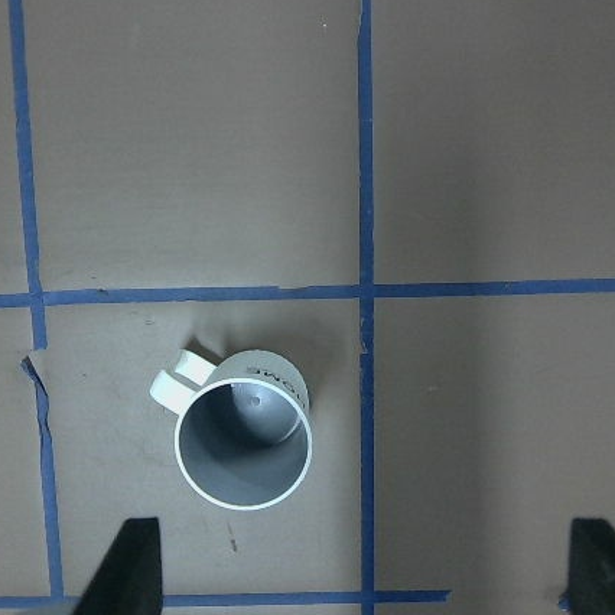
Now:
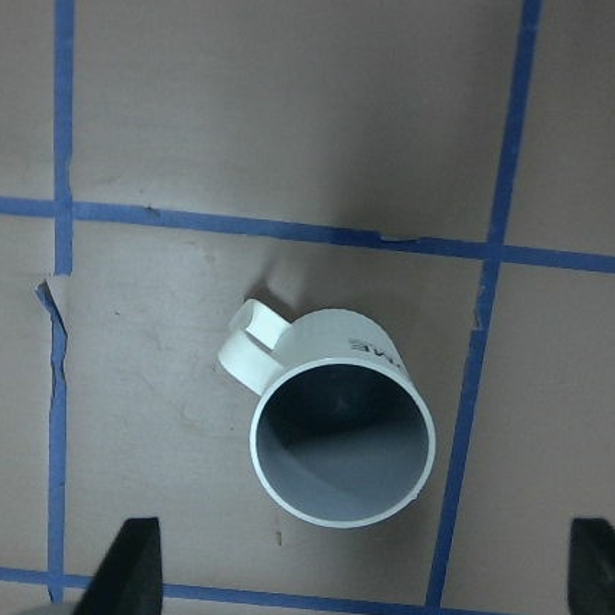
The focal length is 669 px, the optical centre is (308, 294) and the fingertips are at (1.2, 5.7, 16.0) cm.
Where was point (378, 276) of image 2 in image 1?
[281, 320]
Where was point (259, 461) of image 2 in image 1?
[186, 469]
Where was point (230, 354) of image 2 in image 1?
[158, 390]
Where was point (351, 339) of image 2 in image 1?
[249, 367]
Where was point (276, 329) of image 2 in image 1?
[205, 371]
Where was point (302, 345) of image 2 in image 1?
[214, 377]
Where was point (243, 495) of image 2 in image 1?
[199, 511]
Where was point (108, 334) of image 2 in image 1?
[79, 391]
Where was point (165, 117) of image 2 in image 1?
[105, 220]
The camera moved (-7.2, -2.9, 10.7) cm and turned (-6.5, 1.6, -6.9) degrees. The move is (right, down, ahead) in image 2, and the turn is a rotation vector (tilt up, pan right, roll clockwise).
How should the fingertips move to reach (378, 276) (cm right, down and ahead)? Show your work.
In image 1: (281, 320)
Lens distortion: small
Without the rotation = (281, 320) rotated by (6.5, -1.6, 6.9) degrees = (264, 240)
Shift in x = 264 - 378 = -114 px
Pixels from centre = 264 - 308 = -44 px
Depth = (focal length × move right - pixels from centre × move ahead) / shift = (669 × (-7.2) - (-44) × 10.7) / (-114) = (-4816.8 - (-470.8)) / (-114) = -4346 / (-114) = 38.1 cm
Right of the camera = (x - centre x) × depth / focal length = (378 - 308) × 38.1 / 669 = 4.0 cm
Down from the camera = (y - centre y) × depth / focal length = (276 - 294) × 38.1 / 669 = -1.0 cm
From the fingertips = (right, down, depth) - fingertips = (4.0, -1.0, 38.1) - (1.2, 5.7, 16.0) = (2.8, -6.7, 22.1) cm
Would the fingertips close on that exact spot? no
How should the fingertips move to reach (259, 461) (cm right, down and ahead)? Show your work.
In image 1: (186, 469)
Lens distortion: small
Without the rotation = (186, 469) rotated by (6.5, -1.6, 6.9) degrees = (154, 374)
Shift in x = 154 - 259 = -105 px
Pixels from centre = 154 - 308 = -154 px
Depth = (focal length × move right - pixels from centre × move ahead) / shift = (669 × (-7.2) - (-154) × 10.7) / (-105) = (-4816.8 - (-1647.8)) / (-105) = -3169 / (-105) = 30.2 cm
Right of the camera = (x - centre x) × depth / focal length = (259 - 308) × 30.2 / 669 = -2.2 cm
Down from the camera = (y - centre y) × depth / focal length = (461 - 294) × 30.2 / 669 = 7.5 cm
From the fingertips = (right, down, depth) - fingertips = (-2.2, 7.5, 30.2) - (1.2, 5.7, 16.0) = (-3.4, 1.8, 14.2) cm
Would the fingertips close on that exact spot? no
